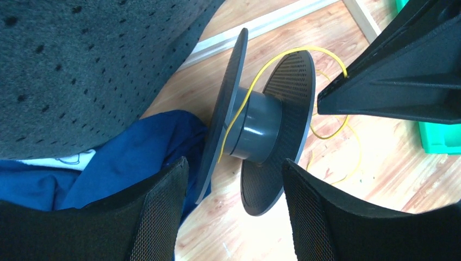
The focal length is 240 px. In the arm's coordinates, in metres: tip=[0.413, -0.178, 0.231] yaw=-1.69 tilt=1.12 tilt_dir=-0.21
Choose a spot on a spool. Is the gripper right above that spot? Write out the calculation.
Spool: pixel (268, 132)
Going straight down, the gripper lands at: (207, 178)
Offset right in the image ≈ 0.049 m
Offset up in the image ≈ 0.041 m
Image right, in the arm's axes = (cos(yaw), sin(yaw)) = (cos(-1.69), sin(-1.69)) = (-0.119, -0.993)
Image up, in the arm's axes = (-sin(yaw), cos(yaw)) = (0.993, -0.119)
Move = offset right * image right + offset up * image up = 0.049 * (-0.119, -0.993) + 0.041 * (0.993, -0.119) = (0.035, -0.054) m
New position = tip + move = (0.413, -0.178) + (0.035, -0.054) = (0.448, -0.232) m
Distance to move = sqrt(0.035^2 + (-0.054)^2) = 0.064 m
Lined up (within 0.02 m)? 0.064 >= 0.02, so no
